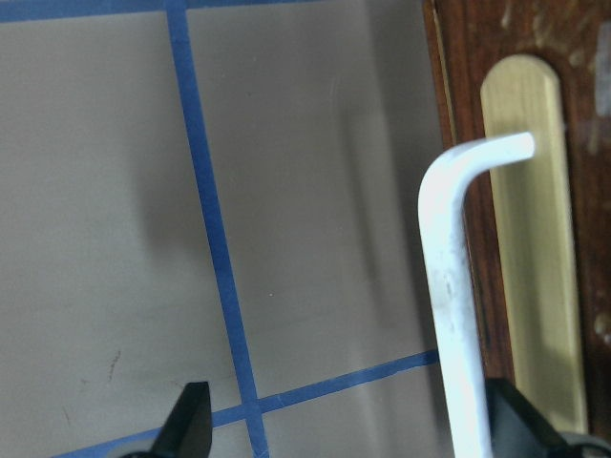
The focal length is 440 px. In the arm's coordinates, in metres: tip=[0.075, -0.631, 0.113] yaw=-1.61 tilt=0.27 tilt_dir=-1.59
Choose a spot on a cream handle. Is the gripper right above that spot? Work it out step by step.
Cream handle: pixel (448, 287)
Spot straight below the gripper: (278, 306)
Offset right in the picture ≈ 0.028 m
Offset up in the picture ≈ 0.040 m
Picture right, in the arm's axes = (cos(yaw), sin(yaw)) = (cos(-1.61), sin(-1.61)) = (-0.039, -0.999)
Picture up, in the arm's axes = (-sin(yaw), cos(yaw)) = (0.999, -0.039)
Move = offset right * picture right + offset up * picture up = 0.028 * (-0.039, -0.999) + 0.040 * (0.999, -0.039) = (0.039, -0.030) m
Goal = tip + move = (0.075, -0.631) + (0.039, -0.030) = (0.114, -0.661) m
Distance to move = sqrt(0.039^2 + (-0.030)^2) = 0.049 m
Lined up (within 0.02 m)? 0.049 >= 0.02, so no
